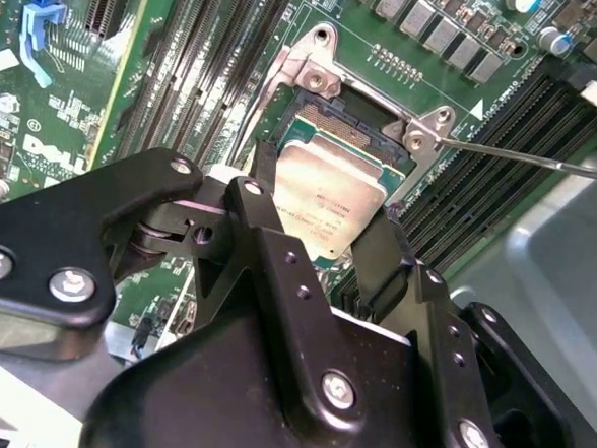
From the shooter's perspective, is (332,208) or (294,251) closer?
(294,251)

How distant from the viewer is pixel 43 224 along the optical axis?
67mm

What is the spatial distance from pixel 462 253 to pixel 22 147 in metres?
0.20

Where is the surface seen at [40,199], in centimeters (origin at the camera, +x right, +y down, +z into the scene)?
(-4.7, -0.4, 7.1)

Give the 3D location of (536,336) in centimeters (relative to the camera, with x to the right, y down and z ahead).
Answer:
(9.2, 4.4, 15.7)

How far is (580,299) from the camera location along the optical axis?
15.0 cm

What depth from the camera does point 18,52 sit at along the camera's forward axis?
142mm

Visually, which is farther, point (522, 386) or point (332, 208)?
point (332, 208)

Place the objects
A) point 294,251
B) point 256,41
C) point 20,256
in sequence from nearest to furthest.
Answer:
point 20,256
point 294,251
point 256,41

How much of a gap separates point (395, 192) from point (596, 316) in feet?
0.28

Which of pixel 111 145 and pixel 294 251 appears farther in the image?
pixel 111 145

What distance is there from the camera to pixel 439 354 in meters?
0.08

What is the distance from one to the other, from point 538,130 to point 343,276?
0.11 m

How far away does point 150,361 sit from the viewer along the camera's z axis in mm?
59

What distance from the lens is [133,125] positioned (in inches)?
6.06

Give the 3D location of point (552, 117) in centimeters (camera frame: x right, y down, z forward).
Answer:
(9.7, -4.1, 15.2)

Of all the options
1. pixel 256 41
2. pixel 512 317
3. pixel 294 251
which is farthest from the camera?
pixel 512 317

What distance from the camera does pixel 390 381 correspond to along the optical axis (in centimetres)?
7.9

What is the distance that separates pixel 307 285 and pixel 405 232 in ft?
0.39

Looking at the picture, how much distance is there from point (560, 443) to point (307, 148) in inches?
4.00

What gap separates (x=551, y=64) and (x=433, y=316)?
4.09 inches

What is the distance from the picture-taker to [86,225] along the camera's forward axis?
72mm

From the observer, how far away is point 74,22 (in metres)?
0.14
